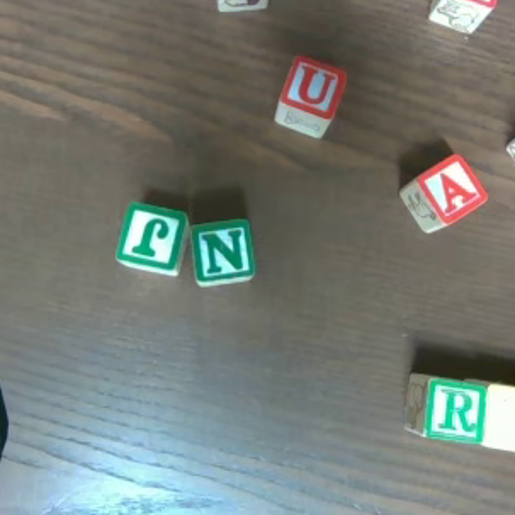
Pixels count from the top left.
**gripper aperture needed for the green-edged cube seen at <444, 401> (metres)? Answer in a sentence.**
It's about 0.038 m across.

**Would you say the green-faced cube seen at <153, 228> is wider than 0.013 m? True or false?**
True

